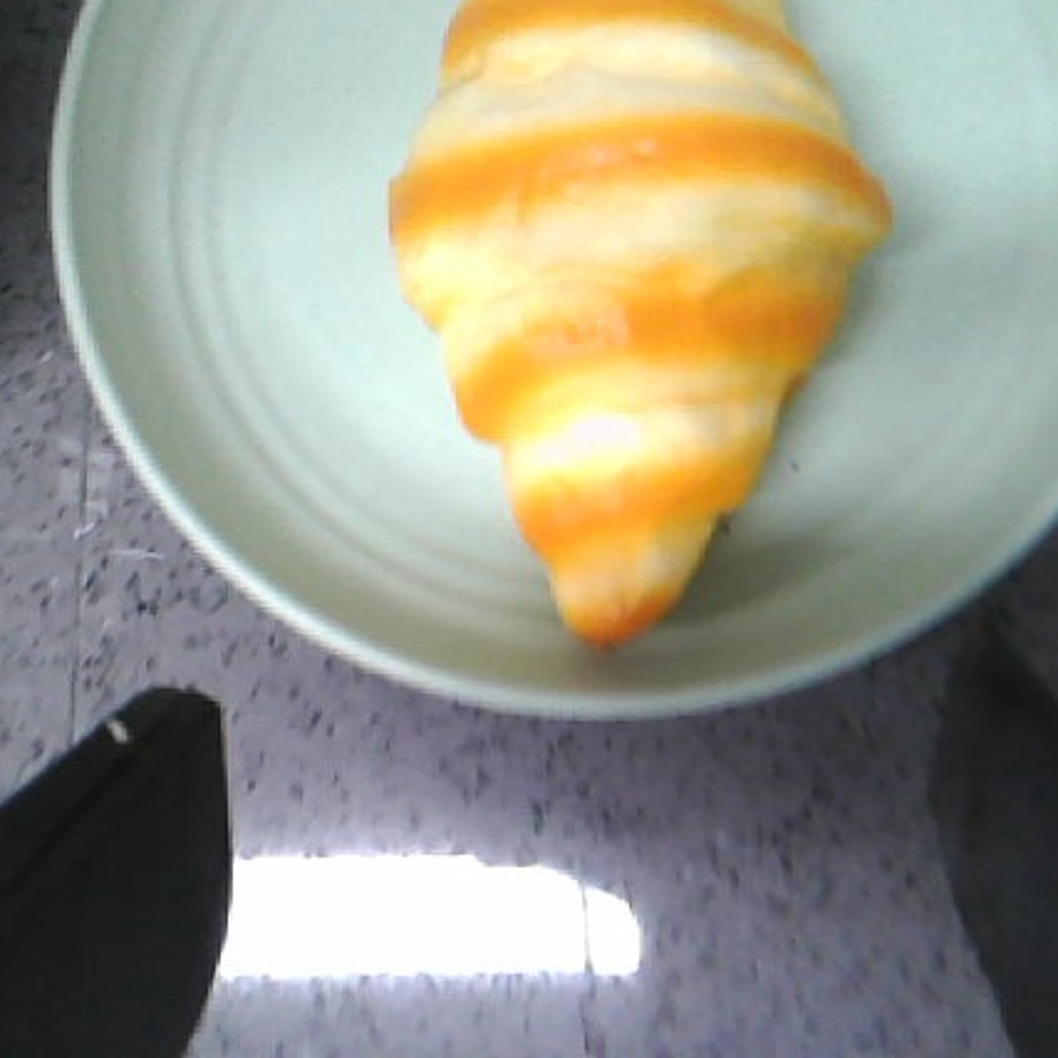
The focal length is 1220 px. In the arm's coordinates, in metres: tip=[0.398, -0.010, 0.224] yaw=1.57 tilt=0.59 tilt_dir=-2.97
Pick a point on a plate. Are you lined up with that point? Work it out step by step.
Plate: at (989, 11)
Spot straight below the gripper: (648, 741)
Gap right in the picture: about 0.069 m
Gap up in the picture: about 0.130 m
Picture right, in the arm's axes = (cos(yaw), sin(yaw)) = (cos(1.57), sin(1.57)) = (0.001, 1.000)
Picture up, in the arm's axes = (-sin(yaw), cos(yaw)) = (-1.000, 0.001)
Move = gap right * picture right + gap up * picture up = 0.069 * (0.001, 1.000) + 0.130 * (-1.000, 0.001) = (-0.130, 0.069) m
Goal = tip + move = (0.398, -0.010) + (-0.130, 0.069) = (0.268, 0.059) m
Length of the move = sqrt((-0.130)^2 + 0.069^2) = 0.147 m
Lined up (within 0.02 m)? 0.147 >= 0.02, so no
